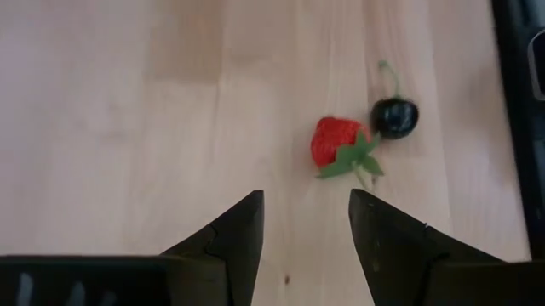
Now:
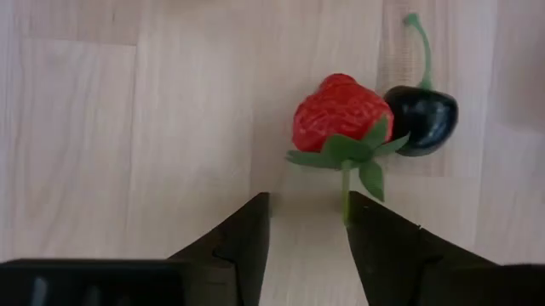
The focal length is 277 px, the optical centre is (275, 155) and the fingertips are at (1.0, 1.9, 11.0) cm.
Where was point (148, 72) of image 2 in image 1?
[225, 105]
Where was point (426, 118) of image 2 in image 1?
[399, 115]
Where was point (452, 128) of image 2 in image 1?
[417, 120]
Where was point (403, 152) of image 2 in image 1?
[387, 137]
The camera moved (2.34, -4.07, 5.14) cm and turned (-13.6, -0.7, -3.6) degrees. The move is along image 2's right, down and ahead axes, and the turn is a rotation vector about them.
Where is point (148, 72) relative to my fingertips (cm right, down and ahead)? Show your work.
Same point in image 1: (225, 105)
Lens distortion: small
Without the rotation = (225, 105) rotated by (13.6, 0.7, 3.6) degrees = (230, 30)
Parallax in x = 230 - 148 = 82 px
Pixels from centre = 230 - 275 = -45 px
Depth = (focal length * move right - pixels from centre * move ahead) / parallax = (277 * 2.34 - (-45) * 5.14) / 82 = (648.18 - (-231.3)) / 82 = 879.48 / 82 = 10.7 cm
Right of the camera = (x - centre x) * depth / focal length = (148 - 275) * 10.7 / 277 = -4.9 cm
Down from the camera = (y - centre y) * depth / focal length = (72 - 155) * 10.7 / 277 = -3.2 cm
Offset = (right, down, depth) - fingertips = (-4.9, -3.2, 10.7) - (1.0, 1.9, 11.0) = (-5.9, -5.1, -0.3) cm
If I closed now, would that point be between the fingertips? no
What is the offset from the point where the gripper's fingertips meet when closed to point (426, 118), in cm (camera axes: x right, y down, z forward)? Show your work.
Same point in image 1: (399, 115)
Lens distortion: small
Without the rotation = (399, 115) rotated by (13.6, 0.7, 3.6) degrees = (416, 53)
Parallax in y = 53 - 118 = -65 px
Pixels from centre = 53 - 155 = -102 px
Depth = (focal length * move down - pixels from centre * move ahead) / parallax = (277 * (-4.07) - (-102) * 5.14) / (-65) = (-1127.39 - (-524.28)) / (-65) = -603.11 / (-65) = 9.3 cm
Right of the camera = (x - centre x) * depth / focal length = (426 - 275) * 9.3 / 277 = 5.1 cm
Down from the camera = (y - centre y) * depth / focal length = (118 - 155) * 9.3 / 277 = -1.2 cm
Offset = (right, down, depth) - fingertips = (5.1, -1.2, 9.3) - (1.0, 1.9, 11.0) = (4.1, -3.1, -1.7) cm
If I closed now, would that point be between the fingertips? no
